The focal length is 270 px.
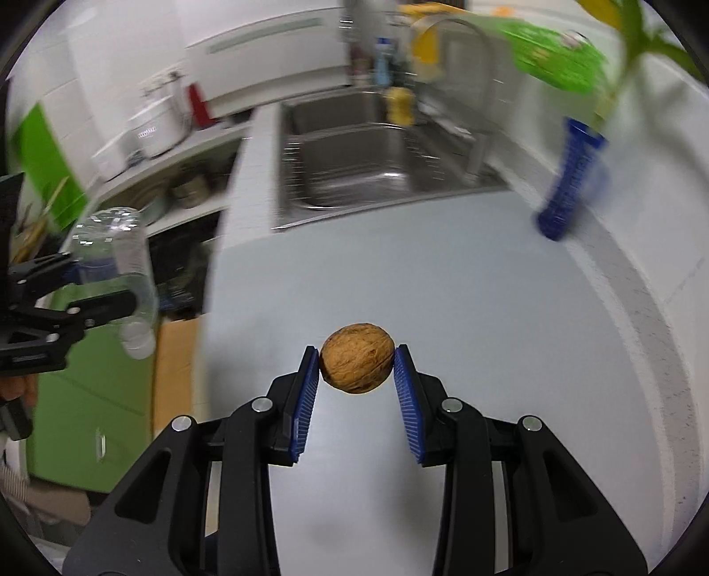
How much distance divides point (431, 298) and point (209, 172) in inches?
54.01

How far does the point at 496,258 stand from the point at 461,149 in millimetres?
304

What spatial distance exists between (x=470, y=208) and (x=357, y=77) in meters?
0.845

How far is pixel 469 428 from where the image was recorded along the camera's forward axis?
63mm

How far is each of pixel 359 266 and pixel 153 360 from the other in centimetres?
141.9

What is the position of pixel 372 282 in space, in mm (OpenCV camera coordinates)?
(20, -6, 310)

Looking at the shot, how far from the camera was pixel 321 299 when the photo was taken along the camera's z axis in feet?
0.992

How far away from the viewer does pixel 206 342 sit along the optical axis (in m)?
0.282

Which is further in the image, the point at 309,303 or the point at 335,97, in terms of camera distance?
the point at 335,97

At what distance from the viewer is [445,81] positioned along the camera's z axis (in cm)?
53.9

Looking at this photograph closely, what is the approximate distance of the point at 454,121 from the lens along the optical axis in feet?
1.856

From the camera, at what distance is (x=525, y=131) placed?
0.363 meters

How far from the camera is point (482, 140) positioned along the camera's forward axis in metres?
0.358

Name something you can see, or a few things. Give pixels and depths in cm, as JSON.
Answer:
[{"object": "walnut", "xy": [356, 363], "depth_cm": 11.3}]

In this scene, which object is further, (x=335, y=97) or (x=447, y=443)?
(x=335, y=97)

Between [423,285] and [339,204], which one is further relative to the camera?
[339,204]

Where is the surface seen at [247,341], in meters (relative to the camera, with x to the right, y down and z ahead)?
(-0.118, 0.060, 0.280)

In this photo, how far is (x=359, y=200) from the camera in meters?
0.632
